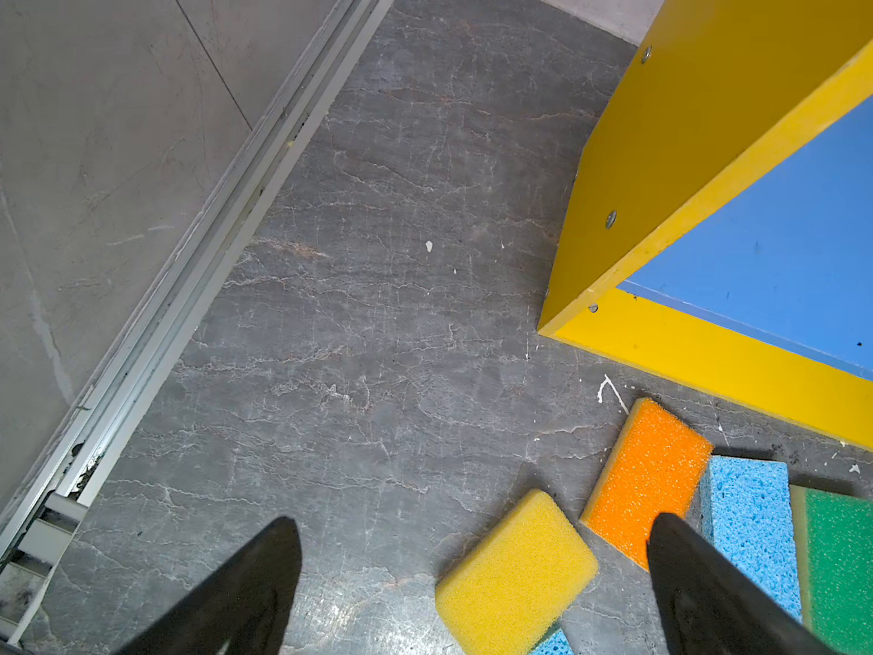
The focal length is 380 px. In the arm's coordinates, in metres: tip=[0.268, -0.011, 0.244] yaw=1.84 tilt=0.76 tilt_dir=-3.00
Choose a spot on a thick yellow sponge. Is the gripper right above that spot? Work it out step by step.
Thick yellow sponge: at (517, 581)
Where the gripper would land: (440, 476)
Gap right in the image ≈ 0.057 m
Gap up in the image ≈ -0.069 m
Image right, in the arm's axes = (cos(yaw), sin(yaw)) = (cos(1.84), sin(1.84)) = (-0.266, 0.964)
Image up, in the arm's axes = (-sin(yaw), cos(yaw)) = (-0.964, -0.266)
Move = gap right × image right + gap up × image up = 0.057 × (-0.266, 0.964) + (-0.069) × (-0.964, -0.266) = (0.051, 0.073) m
Target = tip + move = (0.268, -0.011) + (0.051, 0.073) = (0.319, 0.062) m
Length of the move = √(0.051² + 0.073²) = 0.089 m
Lined up (within 0.02 m)? 0.089 ≥ 0.02, so no
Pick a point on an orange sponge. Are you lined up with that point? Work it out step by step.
Orange sponge: at (653, 470)
Where the gripper would land: (440, 476)
Gap right in the image ≈ 0.178 m
Gap up in the image ≈ 0.003 m
Image right, in the arm's axes = (cos(yaw), sin(yaw)) = (cos(1.84), sin(1.84)) = (-0.266, 0.964)
Image up, in the arm's axes = (-sin(yaw), cos(yaw)) = (-0.964, -0.266)
Move = gap right × image right + gap up × image up = 0.178 × (-0.266, 0.964) + 0.003 × (-0.964, -0.266) = (-0.050, 0.171) m
Target = tip + move = (0.268, -0.011) + (-0.050, 0.171) = (0.218, 0.160) m
Length of the move = √((-0.050)² + 0.171²) = 0.178 m
Lined up (within 0.02 m)? 0.178 ≥ 0.02, so no
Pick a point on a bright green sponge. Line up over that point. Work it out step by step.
Bright green sponge: at (839, 534)
Where the gripper would land: (440, 476)
Gap right in the image ≈ 0.340 m
Gap up in the image ≈ -0.049 m
Image right, in the arm's axes = (cos(yaw), sin(yaw)) = (cos(1.84), sin(1.84)) = (-0.266, 0.964)
Image up, in the arm's axes = (-sin(yaw), cos(yaw)) = (-0.964, -0.266)
Move = gap right × image right + gap up × image up = 0.340 × (-0.266, 0.964) + (-0.049) × (-0.964, -0.266) = (-0.043, 0.341) m
Target = tip + move = (0.268, -0.011) + (-0.043, 0.341) = (0.225, 0.330) m
Length of the move = √((-0.043)² + 0.341²) = 0.344 m
Lined up already (within 0.02 m)? 0.344 ≥ 0.02, so no
